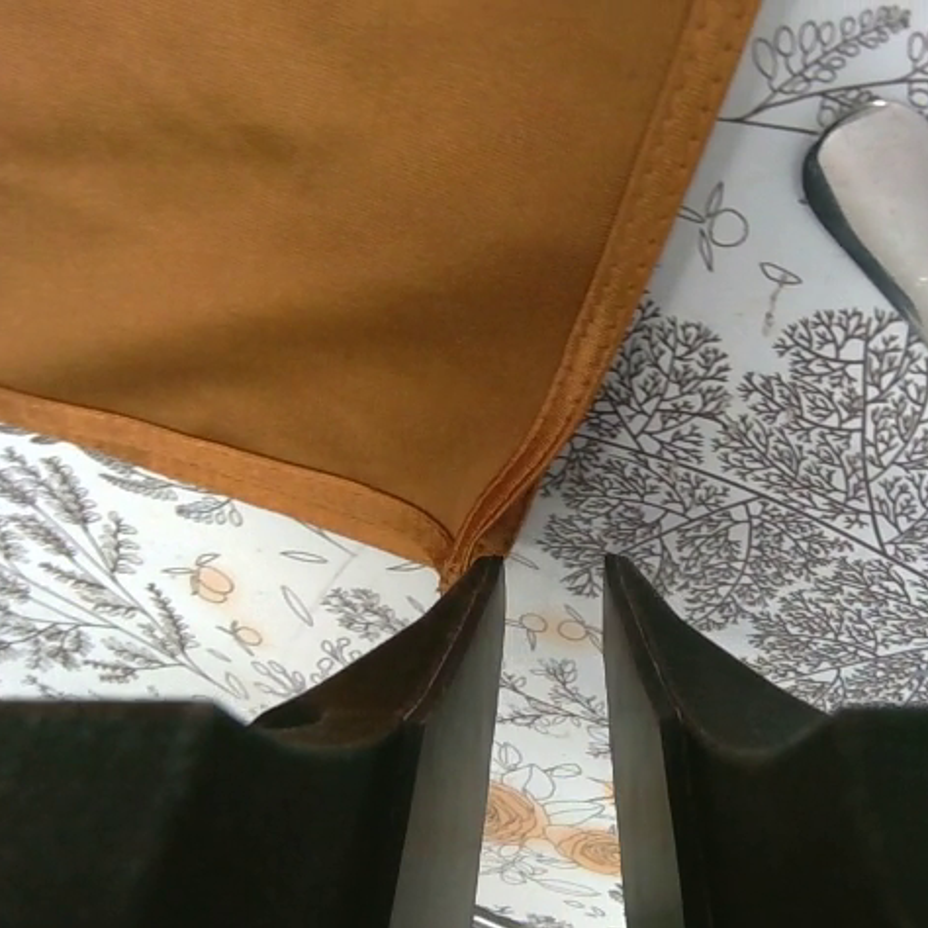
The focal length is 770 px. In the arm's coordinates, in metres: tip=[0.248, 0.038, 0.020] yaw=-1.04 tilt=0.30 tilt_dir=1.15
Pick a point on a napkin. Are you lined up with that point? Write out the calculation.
Napkin: pixel (304, 212)
Going straight down, the gripper lands at: (562, 535)
Offset right in the picture ≈ -0.041 m
Offset up in the picture ≈ 0.065 m
Picture right, in the arm's axes = (cos(yaw), sin(yaw)) = (cos(-1.04), sin(-1.04)) = (0.506, -0.862)
Picture up, in the arm's axes = (-sin(yaw), cos(yaw)) = (0.862, 0.506)
Move = offset right × picture right + offset up × picture up = -0.041 × (0.506, -0.862) + 0.065 × (0.862, 0.506) = (0.035, 0.068) m
Goal = tip + move = (0.248, 0.038) + (0.035, 0.068) = (0.283, 0.106) m
Distance to move = √(0.035² + 0.068²) = 0.076 m
Lined up (within 0.02 m)? 0.076 ≥ 0.02, so no
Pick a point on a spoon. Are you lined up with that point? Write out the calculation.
Spoon: pixel (911, 232)
Going straight down, the gripper lands at: (562, 535)
Offset right in the picture ≈ 0.052 m
Offset up in the picture ≈ 0.066 m
Picture right, in the arm's axes = (cos(yaw), sin(yaw)) = (cos(-1.04), sin(-1.04)) = (0.506, -0.862)
Picture up, in the arm's axes = (-sin(yaw), cos(yaw)) = (0.862, 0.506)
Move = offset right × picture right + offset up × picture up = 0.052 × (0.506, -0.862) + 0.066 × (0.862, 0.506) = (0.083, -0.011) m
Goal = tip + move = (0.248, 0.038) + (0.083, -0.011) = (0.331, 0.027) m
Distance to move = √(0.083² + (-0.011)²) = 0.084 m
Lined up (within 0.02 m)? 0.084 ≥ 0.02, so no
